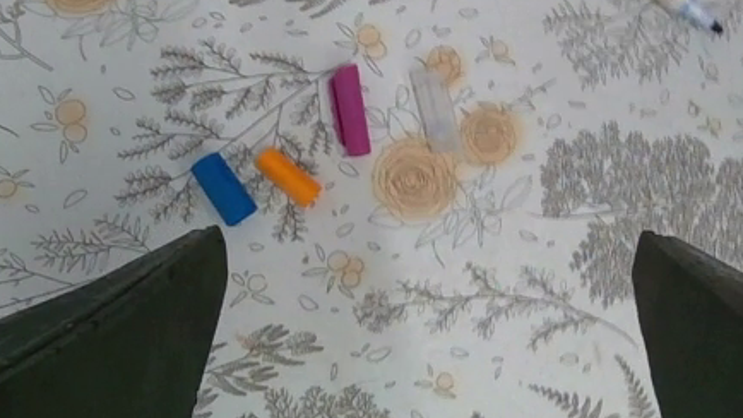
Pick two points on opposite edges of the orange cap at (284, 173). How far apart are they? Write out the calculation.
Real size ~ 3.1 cm
Edge pixels: (261, 152), (313, 199)
Size in the image = sqrt((313 - 261)**2 + (199 - 152)**2) = 70 px
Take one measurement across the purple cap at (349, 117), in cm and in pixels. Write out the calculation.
Real size ~ 4.1 cm
Edge pixels: (342, 67), (356, 155)
Size in the image = sqrt((356 - 342)**2 + (155 - 67)**2) = 89 px
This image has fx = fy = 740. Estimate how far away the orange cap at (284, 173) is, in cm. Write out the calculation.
Distance from the camera = focal length * real size / size in the image = 740 * 3.1 / 70 = 32.8 cm
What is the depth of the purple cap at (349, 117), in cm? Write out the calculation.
Distance from the camera = focal length * real size / size in the image = 740 * 4.1 / 89 = 34.1 cm
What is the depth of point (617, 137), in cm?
36.1
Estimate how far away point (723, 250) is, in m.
0.36
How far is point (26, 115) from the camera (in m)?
0.33
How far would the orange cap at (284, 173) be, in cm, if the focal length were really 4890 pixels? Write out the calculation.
Distance from the camera = focal length * real size / size in the image = 4890 * 3.1 / 70 = 216.6 cm
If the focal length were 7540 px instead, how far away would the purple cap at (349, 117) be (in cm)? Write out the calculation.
Distance from the camera = focal length * real size / size in the image = 7540 * 4.1 / 89 = 347.3 cm
